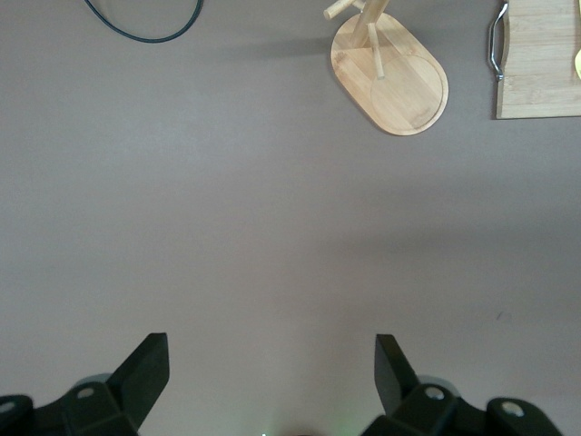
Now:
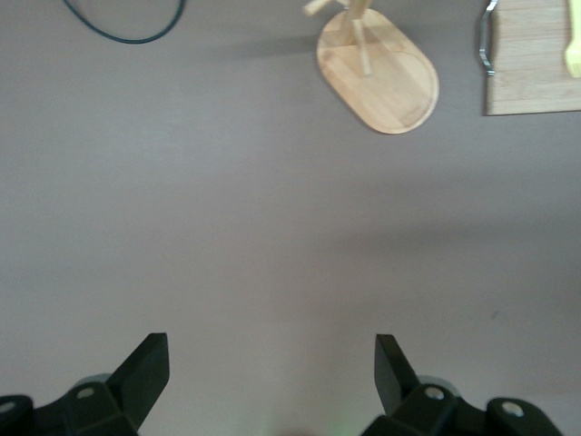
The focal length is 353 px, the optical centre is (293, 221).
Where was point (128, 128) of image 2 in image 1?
[144, 125]
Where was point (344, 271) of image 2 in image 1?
[352, 269]
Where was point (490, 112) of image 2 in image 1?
[499, 115]
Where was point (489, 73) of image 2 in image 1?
[499, 77]
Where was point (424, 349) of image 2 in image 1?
[429, 348]
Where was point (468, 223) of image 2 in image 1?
[475, 225]
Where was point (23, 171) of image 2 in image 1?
[40, 165]
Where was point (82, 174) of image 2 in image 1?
[97, 169]
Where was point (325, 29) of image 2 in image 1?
[339, 32]
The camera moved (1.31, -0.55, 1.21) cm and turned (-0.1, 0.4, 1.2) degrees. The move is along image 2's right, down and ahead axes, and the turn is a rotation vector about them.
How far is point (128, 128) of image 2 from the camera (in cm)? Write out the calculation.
Same point in image 1: (144, 125)
Lens distortion: small
Corrected for the turn = (144, 125) rotated by (0.1, -0.4, -1.2) degrees = (139, 127)
Shift in x = 139 - 128 = 11 px
Pixels from centre = 139 - 293 = -154 px
Depth = (focal length * move right - pixels from centre * move ahead) / shift = (353 * 1.31 - (-154) * 1.21) / 11 = (462.43 - (-186.34)) / 11 = 648.77 / 11 = 59.0 cm
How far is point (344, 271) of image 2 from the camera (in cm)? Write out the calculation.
Same point in image 1: (352, 269)
Lens distortion: small
Corrected for the turn = (352, 269) rotated by (0.1, -0.4, -1.2) degrees = (350, 267)
Shift in x = 350 - 344 = 6 px, too small to triangulate
Estimated depth: about 63.6 cm
